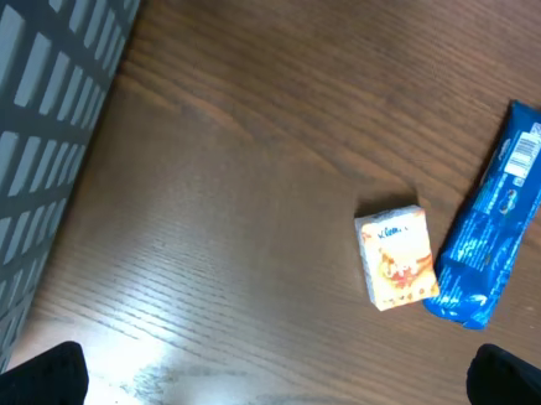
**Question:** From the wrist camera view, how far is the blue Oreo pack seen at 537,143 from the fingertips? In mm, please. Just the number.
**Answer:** 323

